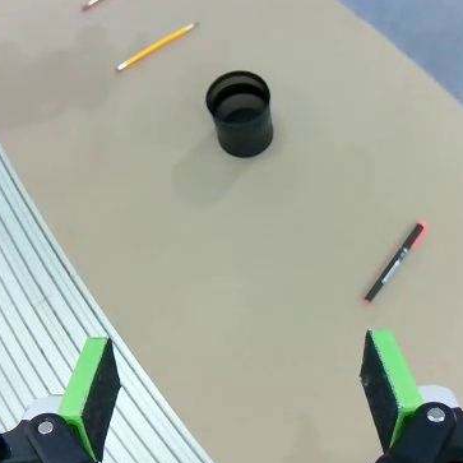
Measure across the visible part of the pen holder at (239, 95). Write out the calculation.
Physical size ≈ 12.1 cm
Edges: (236, 71), (243, 158)
Size in pixels = √((243 - 236)² + (158 - 71)²) = 87 px
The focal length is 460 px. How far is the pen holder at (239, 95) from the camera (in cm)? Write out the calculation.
Distance from the camera = focal length × physical size / size in pixels = 460 × 12.1 / 87 = 64.0 cm
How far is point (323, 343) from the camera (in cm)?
56.5
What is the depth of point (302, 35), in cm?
70.9
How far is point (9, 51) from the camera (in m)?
0.783
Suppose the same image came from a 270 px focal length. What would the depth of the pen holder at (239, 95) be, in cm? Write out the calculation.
Distance from the camera = focal length × physical size / size in pixels = 270 × 12.1 / 87 = 37.6 cm
